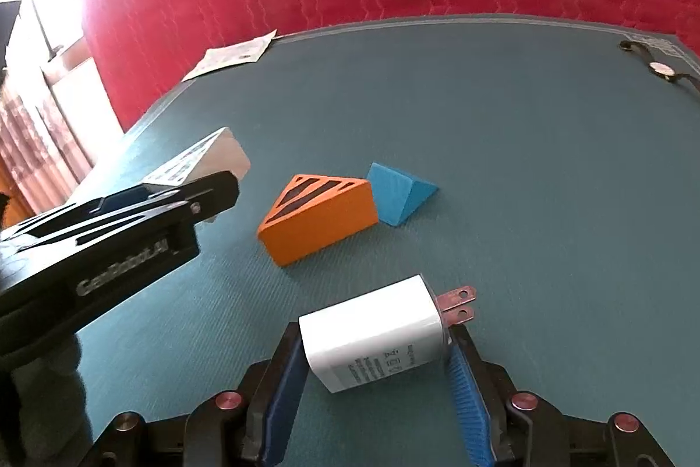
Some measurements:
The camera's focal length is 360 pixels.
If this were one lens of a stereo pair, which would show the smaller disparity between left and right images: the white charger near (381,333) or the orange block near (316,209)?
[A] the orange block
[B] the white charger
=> A
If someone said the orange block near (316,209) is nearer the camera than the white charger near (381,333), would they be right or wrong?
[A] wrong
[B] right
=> A
